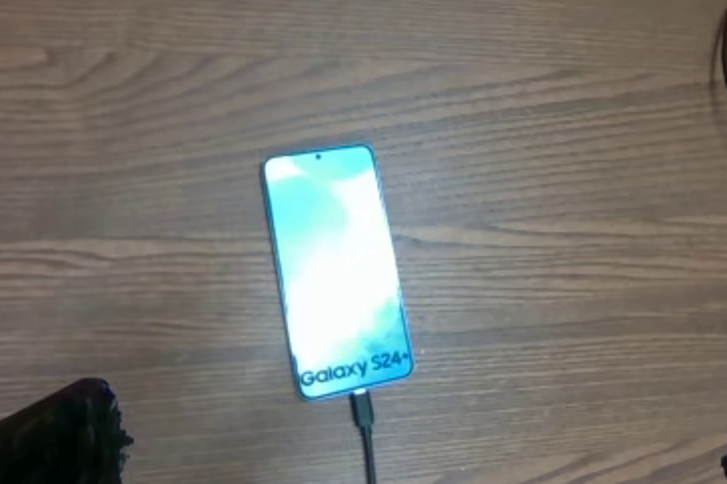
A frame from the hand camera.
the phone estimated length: 15.5 cm
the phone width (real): 7.6 cm
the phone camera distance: 42.9 cm
